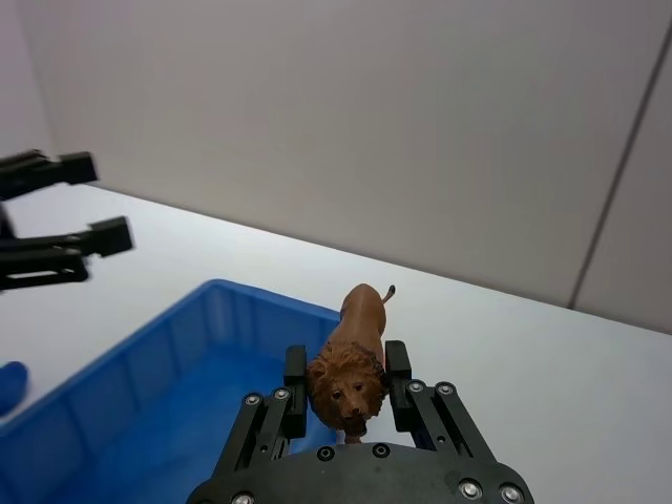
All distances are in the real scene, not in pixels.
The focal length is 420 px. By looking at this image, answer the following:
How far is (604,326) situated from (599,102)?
243mm

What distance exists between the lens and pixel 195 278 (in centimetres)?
53.0

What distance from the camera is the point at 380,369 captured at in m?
0.154

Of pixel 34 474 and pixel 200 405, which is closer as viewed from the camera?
pixel 34 474

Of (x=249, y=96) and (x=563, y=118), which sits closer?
(x=563, y=118)

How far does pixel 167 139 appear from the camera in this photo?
0.666 meters

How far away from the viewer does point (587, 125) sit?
414mm

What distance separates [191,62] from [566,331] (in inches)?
23.35

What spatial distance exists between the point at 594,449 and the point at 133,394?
1.218ft

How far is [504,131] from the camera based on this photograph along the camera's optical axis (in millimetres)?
450

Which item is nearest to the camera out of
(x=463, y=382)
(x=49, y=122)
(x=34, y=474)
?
(x=34, y=474)

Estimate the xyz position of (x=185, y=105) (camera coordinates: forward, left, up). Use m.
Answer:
(0.619, 0.224, 0.222)

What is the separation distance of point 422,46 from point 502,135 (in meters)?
0.131

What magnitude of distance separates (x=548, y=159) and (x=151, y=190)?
2.080 feet

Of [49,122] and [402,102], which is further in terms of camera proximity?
[49,122]

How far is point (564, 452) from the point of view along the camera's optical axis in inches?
12.84

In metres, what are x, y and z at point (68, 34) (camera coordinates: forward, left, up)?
(0.653, 0.423, 0.349)

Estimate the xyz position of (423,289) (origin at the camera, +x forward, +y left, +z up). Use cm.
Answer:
(52.3, -11.3, -4.6)

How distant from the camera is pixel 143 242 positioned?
60.6cm

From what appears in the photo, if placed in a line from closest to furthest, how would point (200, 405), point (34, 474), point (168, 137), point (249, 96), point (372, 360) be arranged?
point (372, 360) < point (34, 474) < point (200, 405) < point (249, 96) < point (168, 137)

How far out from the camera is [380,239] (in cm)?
58.3

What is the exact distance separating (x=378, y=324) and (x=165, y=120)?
0.602 metres

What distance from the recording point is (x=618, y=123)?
401 mm
